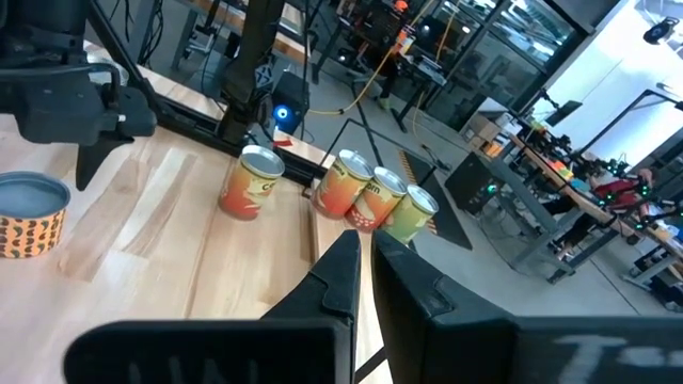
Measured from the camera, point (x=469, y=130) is 512 centimeters away.
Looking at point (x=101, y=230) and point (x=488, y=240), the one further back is point (x=488, y=240).
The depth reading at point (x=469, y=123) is 509 centimeters.
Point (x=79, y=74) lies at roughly 28 centimeters from the camera.
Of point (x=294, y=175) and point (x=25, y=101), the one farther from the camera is point (x=294, y=175).
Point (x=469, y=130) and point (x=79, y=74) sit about 533 centimeters from each other.
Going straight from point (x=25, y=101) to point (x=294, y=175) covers 47 centimeters.
